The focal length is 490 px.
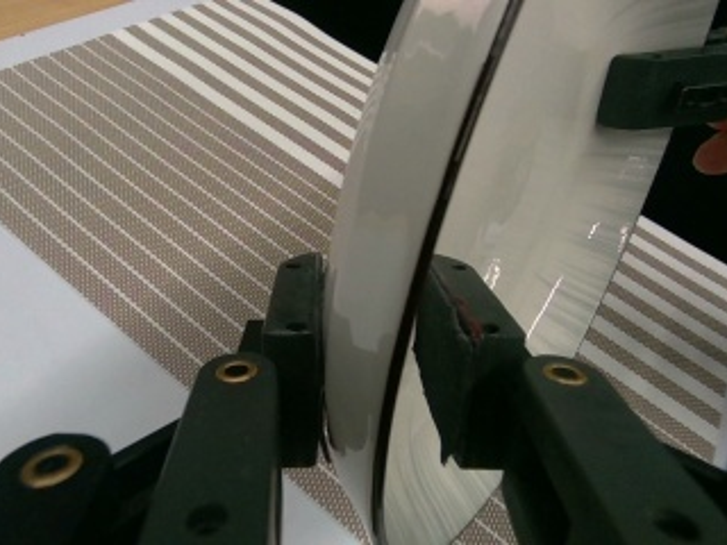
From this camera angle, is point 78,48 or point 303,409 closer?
point 303,409

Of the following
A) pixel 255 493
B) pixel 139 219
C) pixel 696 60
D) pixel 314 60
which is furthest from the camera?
pixel 314 60

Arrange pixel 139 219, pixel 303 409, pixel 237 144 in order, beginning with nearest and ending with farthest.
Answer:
1. pixel 303 409
2. pixel 139 219
3. pixel 237 144

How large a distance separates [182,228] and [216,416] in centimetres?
21.1

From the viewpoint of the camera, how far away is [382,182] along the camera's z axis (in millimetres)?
70

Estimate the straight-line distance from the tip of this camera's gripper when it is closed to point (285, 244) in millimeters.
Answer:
159

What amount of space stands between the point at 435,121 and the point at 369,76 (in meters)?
0.350

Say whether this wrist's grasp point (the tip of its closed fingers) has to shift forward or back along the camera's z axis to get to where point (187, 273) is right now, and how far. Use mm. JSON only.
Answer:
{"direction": "forward", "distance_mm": 125}

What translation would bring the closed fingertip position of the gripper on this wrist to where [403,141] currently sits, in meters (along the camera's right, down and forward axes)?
(0.005, -0.024, -0.046)

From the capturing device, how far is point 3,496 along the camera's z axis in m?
0.051

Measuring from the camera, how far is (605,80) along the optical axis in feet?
0.564

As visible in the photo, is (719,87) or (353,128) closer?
(719,87)

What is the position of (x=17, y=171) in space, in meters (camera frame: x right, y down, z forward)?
(-0.186, -0.054, 0.247)

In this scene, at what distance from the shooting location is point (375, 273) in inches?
2.79

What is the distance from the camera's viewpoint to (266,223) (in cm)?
26.9

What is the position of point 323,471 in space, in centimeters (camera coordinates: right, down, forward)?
(-1.7, 8.2, 20.3)

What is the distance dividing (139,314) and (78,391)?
1.66 inches

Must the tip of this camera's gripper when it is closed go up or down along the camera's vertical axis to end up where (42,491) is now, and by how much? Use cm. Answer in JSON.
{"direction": "down", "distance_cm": 1.8}

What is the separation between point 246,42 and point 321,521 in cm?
33.6

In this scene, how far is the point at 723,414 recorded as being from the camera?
0.275m

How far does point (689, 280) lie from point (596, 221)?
0.565 feet

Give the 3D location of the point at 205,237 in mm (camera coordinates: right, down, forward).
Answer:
(-84, -19, 253)

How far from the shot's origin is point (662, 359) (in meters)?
0.286

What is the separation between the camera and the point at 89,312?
0.214 meters

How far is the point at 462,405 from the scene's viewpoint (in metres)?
0.075

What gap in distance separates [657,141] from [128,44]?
32.9cm
